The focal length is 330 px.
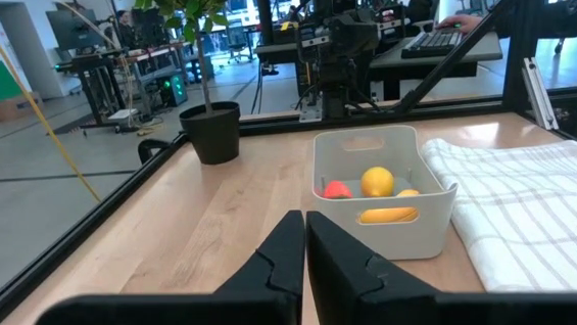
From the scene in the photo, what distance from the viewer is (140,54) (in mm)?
4024

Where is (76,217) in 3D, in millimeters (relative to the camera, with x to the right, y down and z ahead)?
(-1474, 378, 2213)

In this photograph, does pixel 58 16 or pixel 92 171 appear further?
pixel 58 16

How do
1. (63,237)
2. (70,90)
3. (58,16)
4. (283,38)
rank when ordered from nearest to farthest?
(63,237) < (283,38) < (58,16) < (70,90)

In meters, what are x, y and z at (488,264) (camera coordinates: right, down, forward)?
(0.177, 0.090, 0.295)

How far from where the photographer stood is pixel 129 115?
12.845 feet

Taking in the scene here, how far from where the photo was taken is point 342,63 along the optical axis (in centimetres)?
68.1

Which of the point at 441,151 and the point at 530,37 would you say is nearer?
the point at 441,151

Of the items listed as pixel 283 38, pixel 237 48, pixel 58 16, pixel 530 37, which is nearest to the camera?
pixel 530 37

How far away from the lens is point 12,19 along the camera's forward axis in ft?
15.708

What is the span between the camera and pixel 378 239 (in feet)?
1.045

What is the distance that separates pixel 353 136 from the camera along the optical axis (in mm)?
460

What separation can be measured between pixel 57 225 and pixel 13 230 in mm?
320

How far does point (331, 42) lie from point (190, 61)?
16.579 ft

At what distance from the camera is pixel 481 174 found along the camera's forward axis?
0.436 meters

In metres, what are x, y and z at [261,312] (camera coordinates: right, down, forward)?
(-0.003, 0.016, 0.035)

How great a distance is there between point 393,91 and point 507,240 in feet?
2.746

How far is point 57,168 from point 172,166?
10.611 feet

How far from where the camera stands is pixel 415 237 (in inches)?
12.42

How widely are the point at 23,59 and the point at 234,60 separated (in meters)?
3.363

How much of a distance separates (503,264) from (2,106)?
6.641 meters

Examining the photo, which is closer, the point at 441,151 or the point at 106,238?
the point at 106,238

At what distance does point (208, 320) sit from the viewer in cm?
3.5
